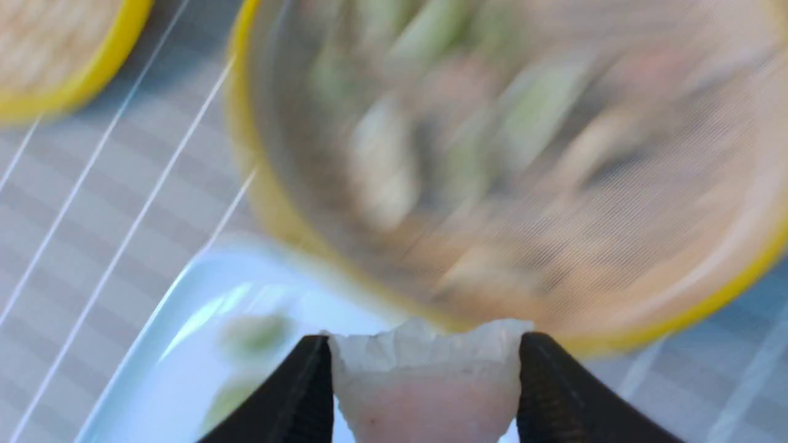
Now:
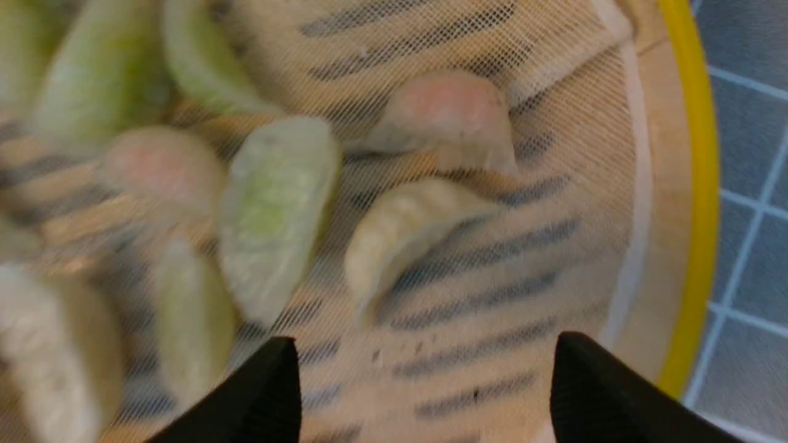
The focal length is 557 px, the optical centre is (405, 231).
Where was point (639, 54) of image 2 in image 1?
out of view
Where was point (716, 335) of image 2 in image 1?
out of view
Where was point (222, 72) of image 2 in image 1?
out of view
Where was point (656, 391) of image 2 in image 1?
on the gripper
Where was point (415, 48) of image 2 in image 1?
out of view
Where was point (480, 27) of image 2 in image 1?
out of view
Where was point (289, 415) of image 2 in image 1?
on the gripper
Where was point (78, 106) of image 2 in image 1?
out of view
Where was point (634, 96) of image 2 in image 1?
out of view
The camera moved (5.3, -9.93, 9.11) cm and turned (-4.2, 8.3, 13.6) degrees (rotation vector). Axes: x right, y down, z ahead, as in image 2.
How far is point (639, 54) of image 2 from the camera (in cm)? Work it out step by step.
Match in image 1: out of view, so can't triangulate
Depth by eye ≈ 15.4 cm
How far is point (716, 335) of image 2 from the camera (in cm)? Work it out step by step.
Match in image 1: out of view, so can't triangulate
Depth by eye ≈ 20.4 cm
